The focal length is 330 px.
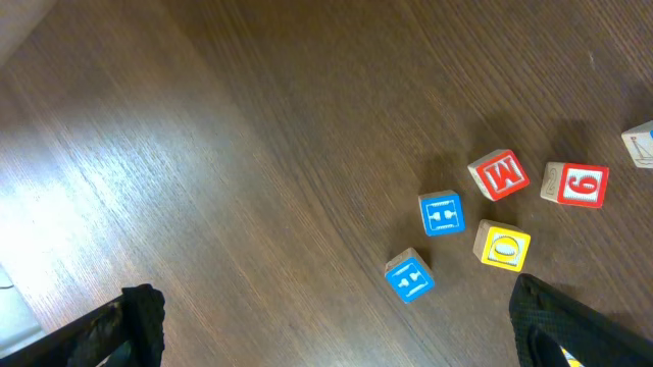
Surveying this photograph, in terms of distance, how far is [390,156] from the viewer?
0.30m

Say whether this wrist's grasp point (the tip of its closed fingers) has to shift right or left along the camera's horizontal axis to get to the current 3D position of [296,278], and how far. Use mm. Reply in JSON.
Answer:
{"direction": "left", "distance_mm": 30}

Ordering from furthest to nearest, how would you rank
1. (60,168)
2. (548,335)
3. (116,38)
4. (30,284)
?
(30,284) → (60,168) → (116,38) → (548,335)

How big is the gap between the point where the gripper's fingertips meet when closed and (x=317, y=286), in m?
0.24

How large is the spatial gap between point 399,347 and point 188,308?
0.23 metres

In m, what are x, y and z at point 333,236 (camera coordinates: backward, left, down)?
(-0.316, -0.005, 0.050)

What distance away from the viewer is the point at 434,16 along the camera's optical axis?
27.8cm

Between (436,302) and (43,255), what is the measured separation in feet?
1.50

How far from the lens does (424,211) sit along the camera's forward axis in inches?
10.44

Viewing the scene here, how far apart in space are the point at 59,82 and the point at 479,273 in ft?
1.58

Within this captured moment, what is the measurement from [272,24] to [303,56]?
43mm

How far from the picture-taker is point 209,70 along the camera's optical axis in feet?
1.08

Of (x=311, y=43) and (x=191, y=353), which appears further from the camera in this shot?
(x=191, y=353)

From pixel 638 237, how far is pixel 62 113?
57.3 centimetres

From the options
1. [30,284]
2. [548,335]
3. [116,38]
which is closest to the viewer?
[548,335]

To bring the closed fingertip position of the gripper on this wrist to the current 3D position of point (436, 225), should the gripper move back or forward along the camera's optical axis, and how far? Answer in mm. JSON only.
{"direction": "forward", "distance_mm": 169}

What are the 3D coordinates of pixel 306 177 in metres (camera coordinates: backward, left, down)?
(-0.317, 0.020, -0.006)

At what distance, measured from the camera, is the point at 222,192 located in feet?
1.11

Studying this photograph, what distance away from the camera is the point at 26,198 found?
1.300 feet

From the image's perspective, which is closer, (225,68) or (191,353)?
(225,68)

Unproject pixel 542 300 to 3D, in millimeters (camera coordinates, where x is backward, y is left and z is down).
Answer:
(-78, -51, 28)

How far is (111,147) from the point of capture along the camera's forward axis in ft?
1.19

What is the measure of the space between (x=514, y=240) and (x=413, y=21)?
19.7 centimetres

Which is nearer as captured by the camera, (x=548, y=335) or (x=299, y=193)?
(x=548, y=335)

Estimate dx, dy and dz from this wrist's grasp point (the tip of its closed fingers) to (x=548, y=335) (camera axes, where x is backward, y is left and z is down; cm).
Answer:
(2.0, -5.1, 0.1)

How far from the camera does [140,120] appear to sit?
351 millimetres

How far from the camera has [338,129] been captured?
306 millimetres
